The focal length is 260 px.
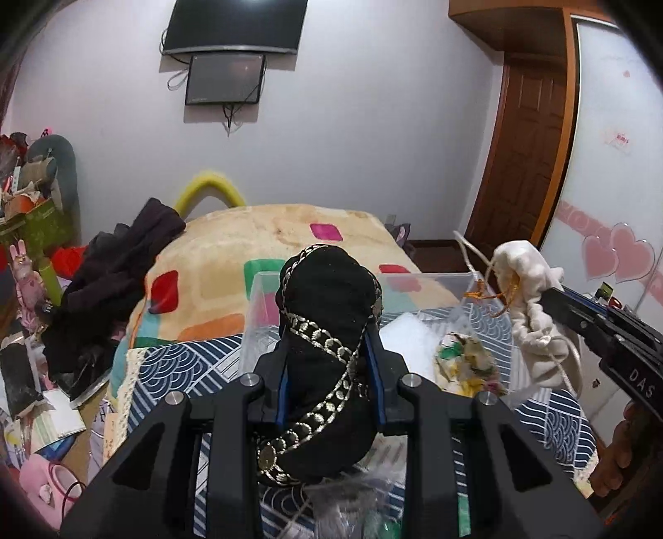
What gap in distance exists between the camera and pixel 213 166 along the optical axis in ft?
4.025

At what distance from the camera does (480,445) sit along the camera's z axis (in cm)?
4.9

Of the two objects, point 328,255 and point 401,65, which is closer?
point 328,255

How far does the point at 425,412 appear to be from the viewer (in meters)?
0.061

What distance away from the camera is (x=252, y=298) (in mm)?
213

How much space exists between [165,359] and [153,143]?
1357 millimetres

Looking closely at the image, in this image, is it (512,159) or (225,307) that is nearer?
(225,307)

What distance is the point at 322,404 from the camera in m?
0.081

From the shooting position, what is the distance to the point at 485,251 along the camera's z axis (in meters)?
1.941

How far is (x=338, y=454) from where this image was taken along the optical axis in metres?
0.076

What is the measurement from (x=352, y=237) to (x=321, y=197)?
2.994ft

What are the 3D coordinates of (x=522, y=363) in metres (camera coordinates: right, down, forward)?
(0.246, 0.124, 0.244)

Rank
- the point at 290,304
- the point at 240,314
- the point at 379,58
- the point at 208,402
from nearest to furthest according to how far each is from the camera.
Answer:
1. the point at 208,402
2. the point at 290,304
3. the point at 240,314
4. the point at 379,58

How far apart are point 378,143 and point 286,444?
1707mm

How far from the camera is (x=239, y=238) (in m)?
0.565

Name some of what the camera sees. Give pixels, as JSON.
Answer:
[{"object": "clear plastic bin", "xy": [414, 282]}]

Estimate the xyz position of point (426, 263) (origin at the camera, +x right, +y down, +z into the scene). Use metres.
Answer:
(0.754, -0.039, 1.950)

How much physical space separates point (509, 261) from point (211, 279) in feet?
1.603
